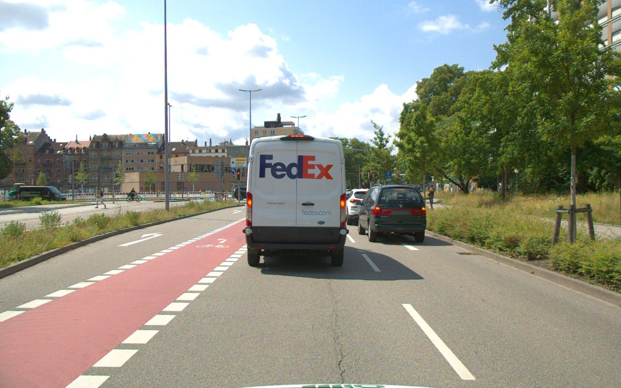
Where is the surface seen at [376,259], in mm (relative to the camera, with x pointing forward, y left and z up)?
(12107, -1426, -1506)

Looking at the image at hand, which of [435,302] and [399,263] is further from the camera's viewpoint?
[399,263]

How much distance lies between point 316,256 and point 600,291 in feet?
17.2

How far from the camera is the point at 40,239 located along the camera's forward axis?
12.3 meters

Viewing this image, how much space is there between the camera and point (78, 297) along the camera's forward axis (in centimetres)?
731

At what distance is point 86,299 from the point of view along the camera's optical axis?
7223 millimetres

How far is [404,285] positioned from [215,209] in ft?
97.5

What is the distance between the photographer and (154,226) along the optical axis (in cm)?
2175

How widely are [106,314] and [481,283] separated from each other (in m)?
5.98

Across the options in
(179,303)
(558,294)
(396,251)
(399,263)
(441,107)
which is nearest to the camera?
(179,303)

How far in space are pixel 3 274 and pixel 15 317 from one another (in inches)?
126

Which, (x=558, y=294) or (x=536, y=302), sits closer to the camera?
(x=536, y=302)

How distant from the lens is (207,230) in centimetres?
2025

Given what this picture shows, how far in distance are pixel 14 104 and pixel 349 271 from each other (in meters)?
42.1

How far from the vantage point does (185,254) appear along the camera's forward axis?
12634mm

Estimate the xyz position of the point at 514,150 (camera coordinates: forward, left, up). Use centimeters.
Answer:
(3431, -1309, 253)

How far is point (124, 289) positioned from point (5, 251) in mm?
3798

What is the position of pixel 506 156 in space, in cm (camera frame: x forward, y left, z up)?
(3458, -1263, 221)

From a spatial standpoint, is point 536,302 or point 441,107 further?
point 441,107

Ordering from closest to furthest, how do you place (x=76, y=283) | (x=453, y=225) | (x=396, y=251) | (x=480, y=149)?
(x=76, y=283), (x=396, y=251), (x=453, y=225), (x=480, y=149)

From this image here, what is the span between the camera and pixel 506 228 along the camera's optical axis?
507 inches

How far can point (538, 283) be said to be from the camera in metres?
8.97

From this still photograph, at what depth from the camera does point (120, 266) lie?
10.4 meters
